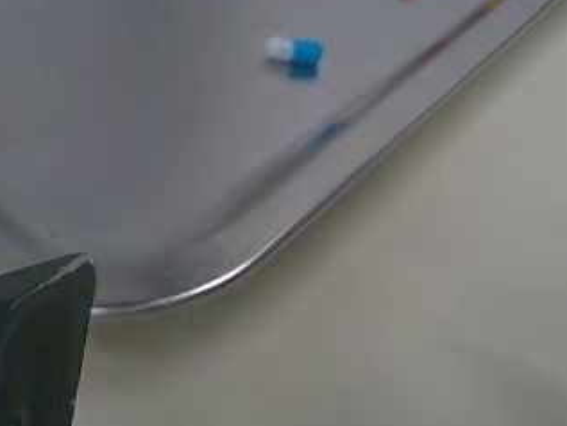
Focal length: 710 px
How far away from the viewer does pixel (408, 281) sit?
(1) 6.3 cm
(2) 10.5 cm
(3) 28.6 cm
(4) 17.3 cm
4
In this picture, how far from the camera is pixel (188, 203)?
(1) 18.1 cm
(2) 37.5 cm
1
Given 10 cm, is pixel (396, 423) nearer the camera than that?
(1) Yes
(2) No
2
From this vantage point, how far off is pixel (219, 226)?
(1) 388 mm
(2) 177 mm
2
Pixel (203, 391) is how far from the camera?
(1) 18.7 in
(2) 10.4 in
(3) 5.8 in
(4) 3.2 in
3
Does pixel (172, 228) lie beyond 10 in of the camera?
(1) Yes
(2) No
2
